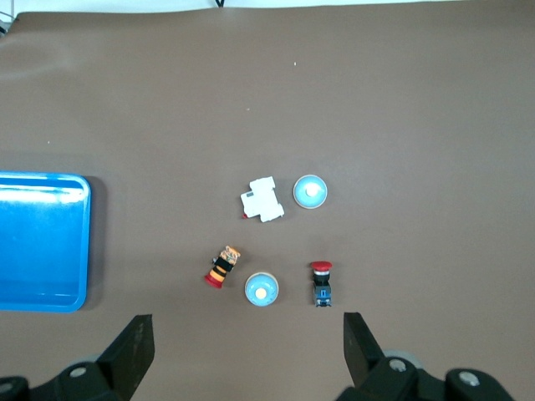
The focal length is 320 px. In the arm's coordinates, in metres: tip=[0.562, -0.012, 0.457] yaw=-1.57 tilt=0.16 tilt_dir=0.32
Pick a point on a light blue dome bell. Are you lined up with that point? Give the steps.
Light blue dome bell: at (309, 188)
Going straight down, the gripper lands at: (274, 240)
Error right in the image: about 0.068 m
Error up in the image: about 0.096 m
Image right, in the arm's axes = (cos(yaw), sin(yaw)) = (cos(-1.57), sin(-1.57)) = (0.001, -1.000)
Image up, in the arm's axes = (-sin(yaw), cos(yaw)) = (1.000, 0.001)
Move = error right * image right + error up * image up = 0.068 * (0.001, -1.000) + 0.096 * (1.000, 0.001) = (0.096, -0.068) m
Goal = tip + move = (0.562, -0.012) + (0.096, -0.068) = (0.658, -0.080) m
Distance to move = sqrt(0.096^2 + (-0.068)^2) = 0.118 m
Lined up (within 0.02 m)? 0.118 >= 0.02, so no
